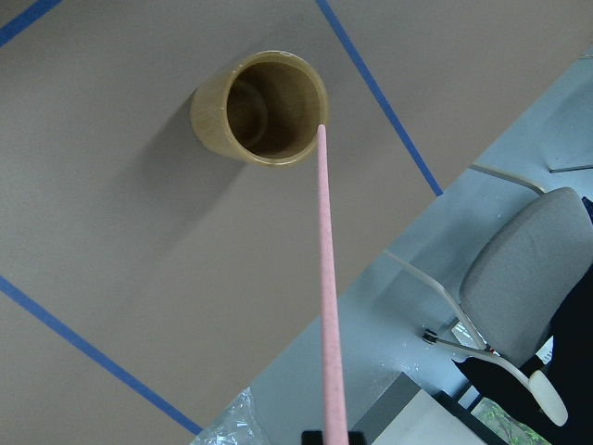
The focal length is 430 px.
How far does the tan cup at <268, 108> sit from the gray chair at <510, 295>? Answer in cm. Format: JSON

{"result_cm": 108.6}

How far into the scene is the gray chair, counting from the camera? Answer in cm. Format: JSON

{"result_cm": 123.5}

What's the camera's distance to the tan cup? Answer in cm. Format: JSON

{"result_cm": 42.1}

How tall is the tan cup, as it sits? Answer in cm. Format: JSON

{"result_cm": 12.8}

